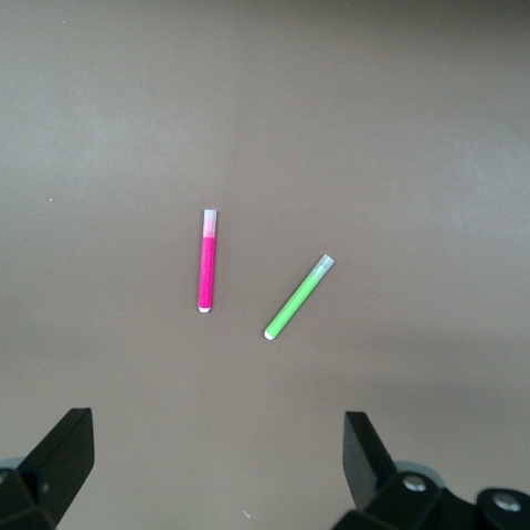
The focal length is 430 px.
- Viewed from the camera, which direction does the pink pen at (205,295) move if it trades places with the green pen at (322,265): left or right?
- Right.
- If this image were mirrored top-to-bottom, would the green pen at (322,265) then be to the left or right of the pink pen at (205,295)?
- Right.
